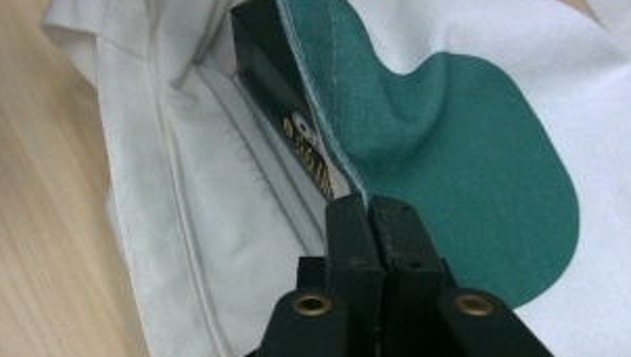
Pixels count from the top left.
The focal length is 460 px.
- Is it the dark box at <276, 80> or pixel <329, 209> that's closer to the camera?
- That's pixel <329, 209>.
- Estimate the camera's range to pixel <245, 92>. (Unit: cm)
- Estimated at 25.3 cm.
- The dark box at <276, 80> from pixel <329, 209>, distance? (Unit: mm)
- 115 mm or so.
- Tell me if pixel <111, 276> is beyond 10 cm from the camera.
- Yes
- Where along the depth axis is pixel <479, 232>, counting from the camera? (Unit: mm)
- Looks like 177 mm.
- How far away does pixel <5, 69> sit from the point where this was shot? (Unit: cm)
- Roughly 25.6 cm from the viewpoint.
